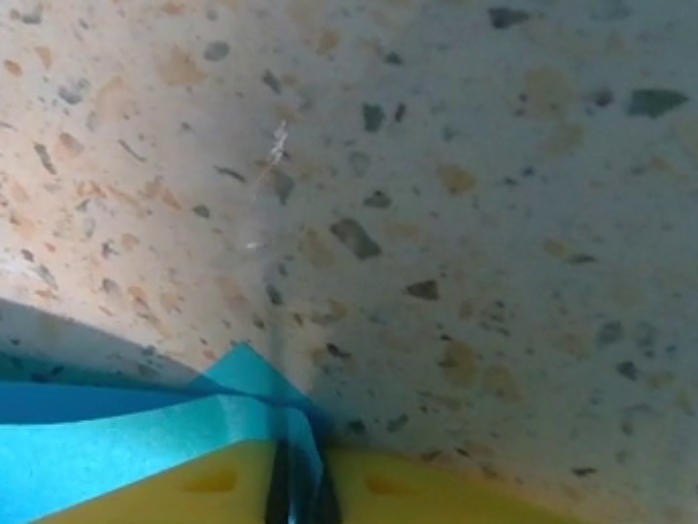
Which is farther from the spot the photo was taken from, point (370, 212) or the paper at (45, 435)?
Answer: paper at (45, 435)
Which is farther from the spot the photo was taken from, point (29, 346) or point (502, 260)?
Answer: point (29, 346)
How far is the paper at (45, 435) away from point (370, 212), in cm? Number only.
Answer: 5.9
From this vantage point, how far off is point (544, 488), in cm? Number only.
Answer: 8.3
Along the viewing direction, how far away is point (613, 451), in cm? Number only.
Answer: 7.7
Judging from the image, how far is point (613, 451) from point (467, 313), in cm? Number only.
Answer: 1.9
